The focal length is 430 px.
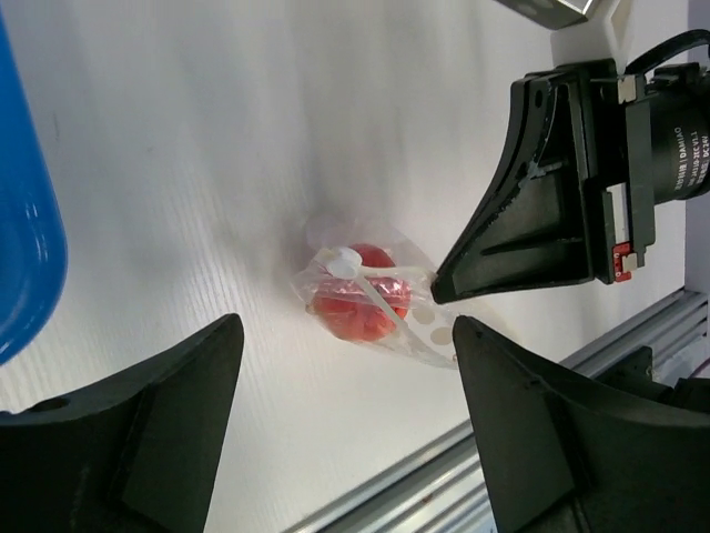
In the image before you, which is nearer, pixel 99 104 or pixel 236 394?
pixel 99 104

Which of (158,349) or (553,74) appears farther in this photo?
(158,349)

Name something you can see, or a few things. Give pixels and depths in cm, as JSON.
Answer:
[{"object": "fruit", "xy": [355, 302], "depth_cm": 26.0}]

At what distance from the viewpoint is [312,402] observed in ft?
1.110

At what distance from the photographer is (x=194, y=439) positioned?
10.4 cm

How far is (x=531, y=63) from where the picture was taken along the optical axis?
0.433 meters

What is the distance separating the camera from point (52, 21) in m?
0.228

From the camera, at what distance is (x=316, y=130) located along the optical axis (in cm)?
31.6

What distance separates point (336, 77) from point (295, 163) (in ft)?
0.242

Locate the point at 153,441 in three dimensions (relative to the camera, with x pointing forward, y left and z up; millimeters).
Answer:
(82, 39, -33)

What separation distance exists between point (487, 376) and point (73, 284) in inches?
9.31

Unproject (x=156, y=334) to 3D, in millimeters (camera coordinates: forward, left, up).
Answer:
(272, 126, -41)

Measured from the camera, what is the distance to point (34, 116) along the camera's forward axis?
0.228 meters

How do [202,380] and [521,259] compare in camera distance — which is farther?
[521,259]

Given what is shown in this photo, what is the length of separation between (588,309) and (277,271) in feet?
1.370

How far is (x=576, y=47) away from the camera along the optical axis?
7.77 inches

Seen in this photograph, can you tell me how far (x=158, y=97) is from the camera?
0.258 meters

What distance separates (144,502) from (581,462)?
3.04 inches
